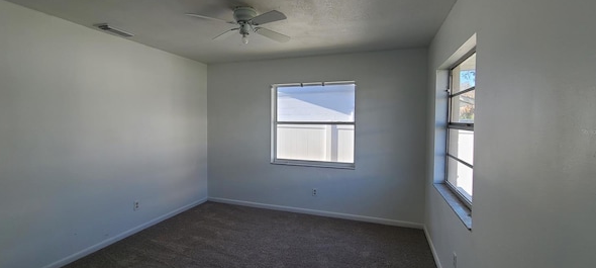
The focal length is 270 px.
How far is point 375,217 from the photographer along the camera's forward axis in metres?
3.95

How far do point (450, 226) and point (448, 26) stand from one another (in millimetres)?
1768

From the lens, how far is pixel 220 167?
4.76 metres

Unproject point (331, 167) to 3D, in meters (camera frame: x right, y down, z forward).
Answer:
(0.51, 0.51, 4.15)

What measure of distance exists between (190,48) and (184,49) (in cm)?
13

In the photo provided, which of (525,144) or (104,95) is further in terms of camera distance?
(104,95)

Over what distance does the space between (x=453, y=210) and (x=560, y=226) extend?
54.1 inches

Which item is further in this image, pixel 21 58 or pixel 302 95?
pixel 302 95

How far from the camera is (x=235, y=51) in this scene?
12.5 ft

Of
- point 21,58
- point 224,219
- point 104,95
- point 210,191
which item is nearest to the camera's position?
point 21,58

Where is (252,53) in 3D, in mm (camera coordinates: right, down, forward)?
(-684, -1193, 3933)

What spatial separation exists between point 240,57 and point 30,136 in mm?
2685

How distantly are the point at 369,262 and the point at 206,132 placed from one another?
337 cm

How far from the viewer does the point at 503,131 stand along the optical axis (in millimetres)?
1370

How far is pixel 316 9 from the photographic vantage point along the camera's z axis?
92.9 inches

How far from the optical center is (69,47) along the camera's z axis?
104 inches

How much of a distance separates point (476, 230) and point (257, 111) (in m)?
3.46

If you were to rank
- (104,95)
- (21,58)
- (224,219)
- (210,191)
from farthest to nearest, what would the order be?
(210,191) > (224,219) > (104,95) > (21,58)

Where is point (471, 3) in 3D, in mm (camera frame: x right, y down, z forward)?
(1163, -879, 1853)

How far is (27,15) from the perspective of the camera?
2308 mm

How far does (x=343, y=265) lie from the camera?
9.20 ft

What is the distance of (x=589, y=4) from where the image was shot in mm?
810

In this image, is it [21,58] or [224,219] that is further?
[224,219]
